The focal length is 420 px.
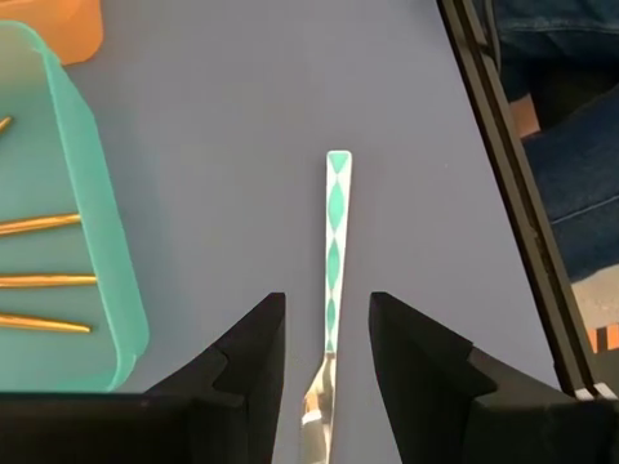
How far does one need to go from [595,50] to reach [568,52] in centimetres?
2.1

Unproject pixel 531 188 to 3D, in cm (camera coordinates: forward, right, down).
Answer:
(24.7, 12.8, -2.5)

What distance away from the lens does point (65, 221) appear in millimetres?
233

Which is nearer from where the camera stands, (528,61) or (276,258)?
(276,258)

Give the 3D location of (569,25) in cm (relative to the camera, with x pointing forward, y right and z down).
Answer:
(36.2, 21.8, -17.4)

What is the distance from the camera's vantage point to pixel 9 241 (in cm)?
23.2

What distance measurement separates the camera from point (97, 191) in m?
0.216

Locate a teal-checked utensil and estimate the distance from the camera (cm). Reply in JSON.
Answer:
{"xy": [334, 239], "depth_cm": 24.1}

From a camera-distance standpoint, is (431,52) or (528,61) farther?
(528,61)

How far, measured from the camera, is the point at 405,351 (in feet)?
0.269

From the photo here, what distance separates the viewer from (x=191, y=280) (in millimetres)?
239

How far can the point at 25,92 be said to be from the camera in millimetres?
237

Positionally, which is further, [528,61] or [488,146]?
[528,61]

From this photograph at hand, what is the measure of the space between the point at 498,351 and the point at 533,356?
0.066ft

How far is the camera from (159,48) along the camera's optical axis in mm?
257

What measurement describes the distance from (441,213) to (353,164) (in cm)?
6.0

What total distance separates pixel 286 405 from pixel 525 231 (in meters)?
0.168

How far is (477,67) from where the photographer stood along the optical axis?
26.1 centimetres
